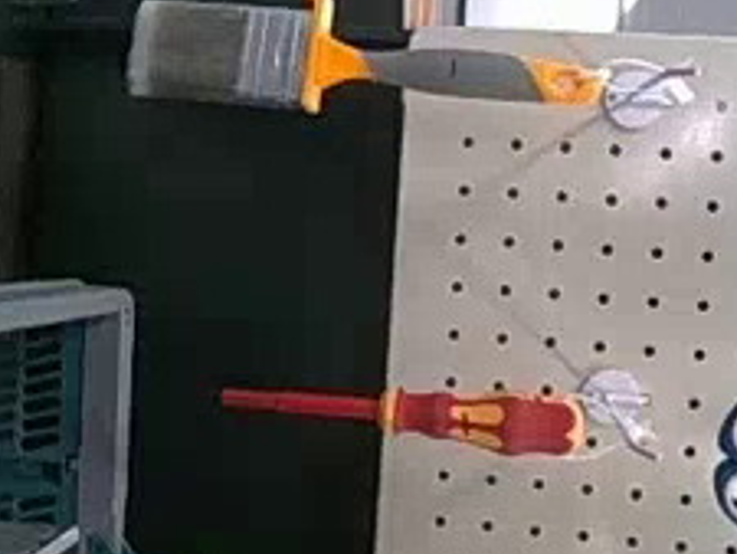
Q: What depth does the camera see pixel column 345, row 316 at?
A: ~45.3 cm
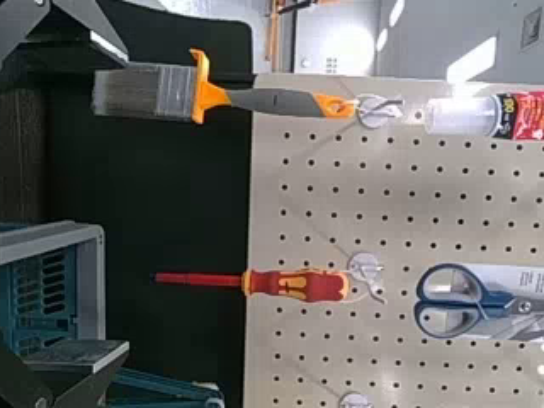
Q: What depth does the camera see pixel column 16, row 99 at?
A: ~45.2 cm
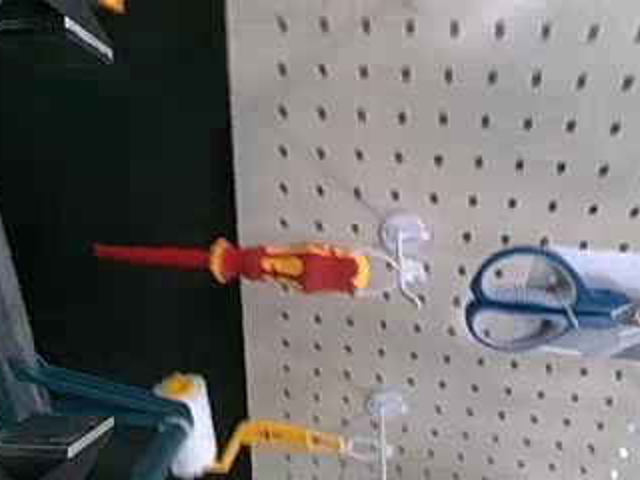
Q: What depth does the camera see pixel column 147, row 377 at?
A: ~45.7 cm
